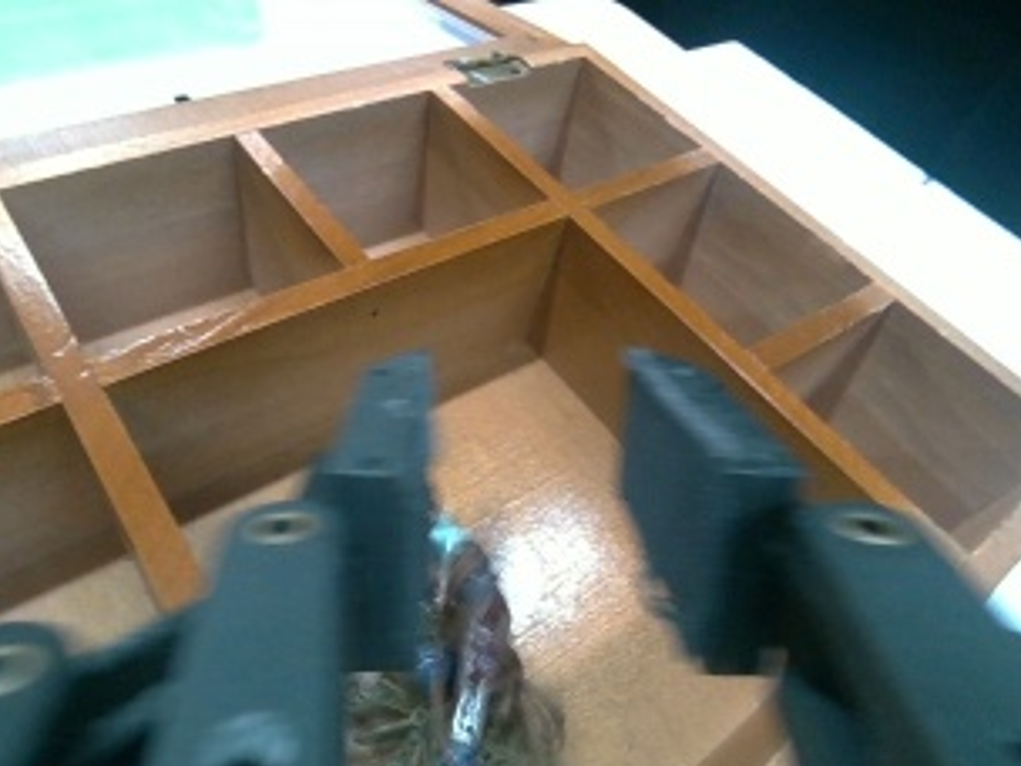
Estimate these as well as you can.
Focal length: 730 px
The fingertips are 7.7 centimetres off the table.
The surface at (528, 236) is 5.1 centimetres above the table.
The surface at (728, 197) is 4.5 centimetres above the table.
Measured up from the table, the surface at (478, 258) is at 4.9 centimetres.
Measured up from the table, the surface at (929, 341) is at 4.8 centimetres.
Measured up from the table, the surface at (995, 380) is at 5.0 centimetres.
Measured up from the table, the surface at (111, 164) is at 5.3 centimetres.
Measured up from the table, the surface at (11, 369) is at 0.0 centimetres.
